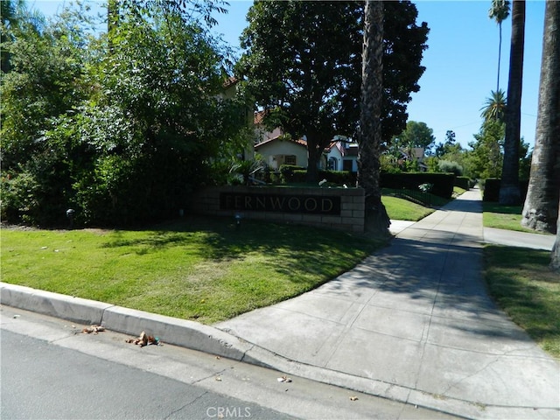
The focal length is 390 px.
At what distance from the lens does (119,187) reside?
941 centimetres

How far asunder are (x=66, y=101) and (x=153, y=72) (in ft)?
11.1

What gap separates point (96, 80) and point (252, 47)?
50.9ft

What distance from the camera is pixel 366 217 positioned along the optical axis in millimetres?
9891

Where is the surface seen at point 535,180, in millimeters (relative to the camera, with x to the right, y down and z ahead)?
(8573, -985, 13227)

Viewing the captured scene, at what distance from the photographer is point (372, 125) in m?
10.1

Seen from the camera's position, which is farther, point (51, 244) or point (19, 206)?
point (19, 206)

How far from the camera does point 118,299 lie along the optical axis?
5.17 meters

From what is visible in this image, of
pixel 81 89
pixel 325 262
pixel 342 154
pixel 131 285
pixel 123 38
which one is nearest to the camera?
pixel 131 285

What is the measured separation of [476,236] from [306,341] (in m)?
9.25

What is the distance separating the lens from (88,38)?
10898mm

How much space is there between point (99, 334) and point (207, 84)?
24.0 ft

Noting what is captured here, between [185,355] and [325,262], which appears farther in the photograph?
[325,262]

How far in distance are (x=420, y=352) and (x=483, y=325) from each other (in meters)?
1.14

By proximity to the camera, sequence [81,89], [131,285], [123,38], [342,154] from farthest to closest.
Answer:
[342,154] → [81,89] → [123,38] → [131,285]

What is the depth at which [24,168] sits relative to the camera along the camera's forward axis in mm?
10852

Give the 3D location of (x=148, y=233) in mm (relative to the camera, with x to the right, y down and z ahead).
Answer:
(-3030, 534, 9055)

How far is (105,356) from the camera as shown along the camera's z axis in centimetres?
404

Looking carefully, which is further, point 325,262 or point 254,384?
point 325,262

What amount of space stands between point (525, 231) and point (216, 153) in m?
10.2

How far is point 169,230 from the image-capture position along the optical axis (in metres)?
9.40

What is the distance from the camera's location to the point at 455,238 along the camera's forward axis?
435 inches

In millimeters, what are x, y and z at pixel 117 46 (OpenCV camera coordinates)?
(-3947, -3969, 9570)
